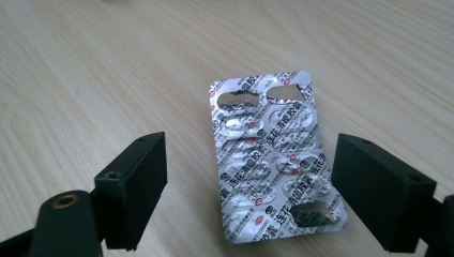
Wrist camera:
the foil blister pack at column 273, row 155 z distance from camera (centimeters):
12.3
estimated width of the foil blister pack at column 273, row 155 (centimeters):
5.7
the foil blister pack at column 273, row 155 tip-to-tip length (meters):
0.083
